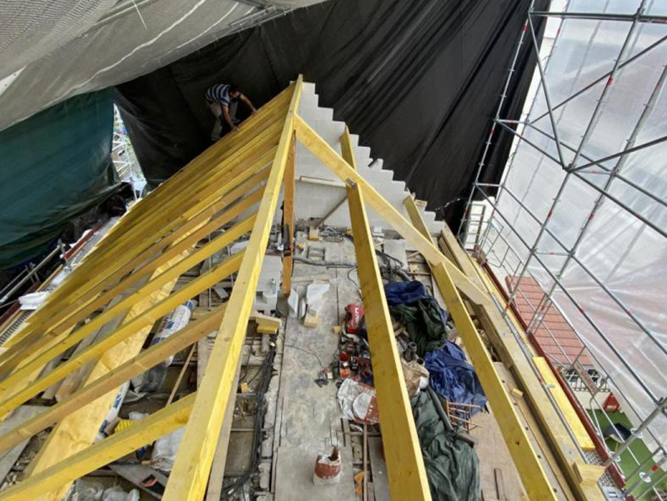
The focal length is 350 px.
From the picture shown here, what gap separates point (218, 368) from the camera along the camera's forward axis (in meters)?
1.17

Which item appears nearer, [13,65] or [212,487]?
[13,65]

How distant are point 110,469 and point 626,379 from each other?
5.63 m

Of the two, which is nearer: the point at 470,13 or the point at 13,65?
the point at 13,65

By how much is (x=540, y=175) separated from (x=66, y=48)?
653 centimetres

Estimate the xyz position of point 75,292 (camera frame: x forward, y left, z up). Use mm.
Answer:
(3578, 2615, -422)

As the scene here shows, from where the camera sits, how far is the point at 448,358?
508 centimetres

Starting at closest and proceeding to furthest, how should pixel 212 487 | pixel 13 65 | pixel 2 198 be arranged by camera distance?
1. pixel 13 65
2. pixel 212 487
3. pixel 2 198

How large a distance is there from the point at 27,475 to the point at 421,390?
3.91 meters

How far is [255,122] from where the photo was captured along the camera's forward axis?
18.1 ft

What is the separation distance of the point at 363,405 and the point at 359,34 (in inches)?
230

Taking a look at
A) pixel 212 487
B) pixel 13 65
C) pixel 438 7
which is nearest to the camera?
pixel 13 65

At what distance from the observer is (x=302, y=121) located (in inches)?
149

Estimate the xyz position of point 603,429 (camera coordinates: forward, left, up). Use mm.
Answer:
(6609, -5048, -3355)

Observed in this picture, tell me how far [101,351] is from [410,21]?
6.41 m

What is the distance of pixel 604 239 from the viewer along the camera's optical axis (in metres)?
4.48

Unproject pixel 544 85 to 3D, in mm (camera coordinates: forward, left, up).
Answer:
(5191, -3095, 2427)

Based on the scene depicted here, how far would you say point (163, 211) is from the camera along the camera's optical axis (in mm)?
4047

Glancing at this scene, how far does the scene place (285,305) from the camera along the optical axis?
564cm

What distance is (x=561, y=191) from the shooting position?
486cm

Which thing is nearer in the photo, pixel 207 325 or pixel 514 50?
pixel 207 325

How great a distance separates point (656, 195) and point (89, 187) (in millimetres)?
7729

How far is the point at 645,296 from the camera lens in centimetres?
384
